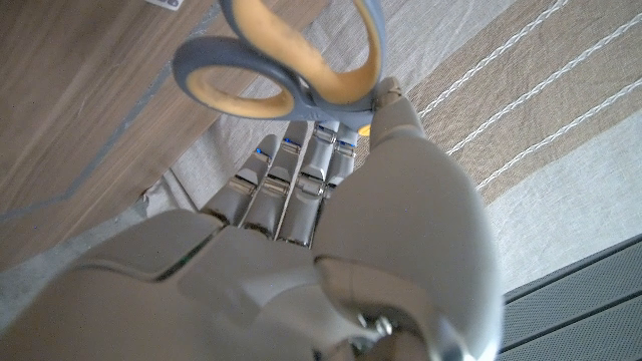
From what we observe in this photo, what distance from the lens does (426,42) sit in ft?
1.52

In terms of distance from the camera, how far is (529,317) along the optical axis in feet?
3.68

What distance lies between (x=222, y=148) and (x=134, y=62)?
0.36 metres

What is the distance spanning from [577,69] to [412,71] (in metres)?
0.32

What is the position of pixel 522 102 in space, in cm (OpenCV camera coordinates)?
(42.2, -17.0, 47.9)

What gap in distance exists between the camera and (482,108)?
19.30 inches

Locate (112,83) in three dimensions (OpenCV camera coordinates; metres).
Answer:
(-0.219, -0.099, 0.230)

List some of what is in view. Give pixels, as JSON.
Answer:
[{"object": "scissors", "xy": [292, 60]}]

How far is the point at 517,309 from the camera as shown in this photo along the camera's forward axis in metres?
1.18

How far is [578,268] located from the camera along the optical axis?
1122 mm

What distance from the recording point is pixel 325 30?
18.71 inches

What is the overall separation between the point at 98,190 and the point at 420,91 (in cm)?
65.6

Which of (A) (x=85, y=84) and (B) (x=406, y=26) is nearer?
(A) (x=85, y=84)

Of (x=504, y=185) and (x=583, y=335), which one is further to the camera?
(x=583, y=335)

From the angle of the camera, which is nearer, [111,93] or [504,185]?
[111,93]

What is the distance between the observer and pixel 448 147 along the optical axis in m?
0.52

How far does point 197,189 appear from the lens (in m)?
0.61

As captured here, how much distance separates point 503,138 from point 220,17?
585mm
